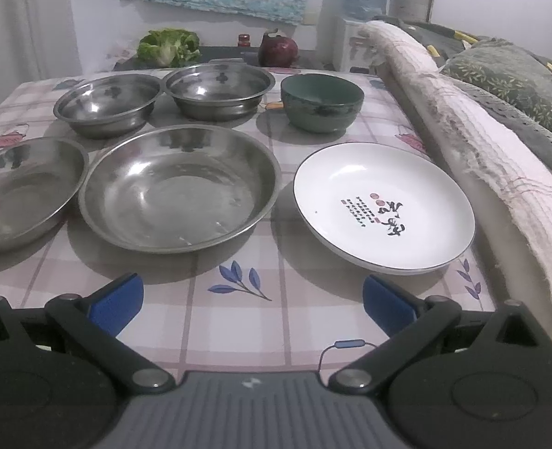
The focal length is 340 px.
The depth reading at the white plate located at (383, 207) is 13 inches.
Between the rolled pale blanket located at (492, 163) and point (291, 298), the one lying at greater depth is the rolled pale blanket located at (492, 163).
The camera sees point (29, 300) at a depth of 9 inches.
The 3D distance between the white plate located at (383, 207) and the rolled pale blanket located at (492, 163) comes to 7 inches.
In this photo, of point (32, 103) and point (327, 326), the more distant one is point (32, 103).
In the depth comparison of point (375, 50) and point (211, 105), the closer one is point (211, 105).
